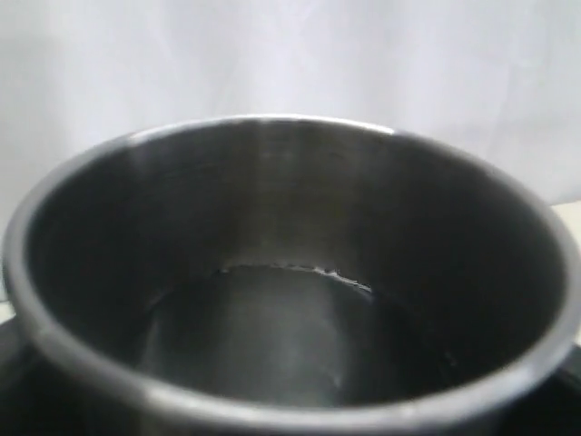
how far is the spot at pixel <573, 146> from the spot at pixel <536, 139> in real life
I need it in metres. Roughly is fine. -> About 0.06 metres
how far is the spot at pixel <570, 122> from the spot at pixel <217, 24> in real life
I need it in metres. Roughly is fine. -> About 0.42 metres
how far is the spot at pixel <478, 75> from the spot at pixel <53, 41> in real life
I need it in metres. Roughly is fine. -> About 0.39 metres
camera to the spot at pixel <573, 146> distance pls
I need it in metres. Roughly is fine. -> About 0.54 metres
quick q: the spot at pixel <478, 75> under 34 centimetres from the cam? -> No
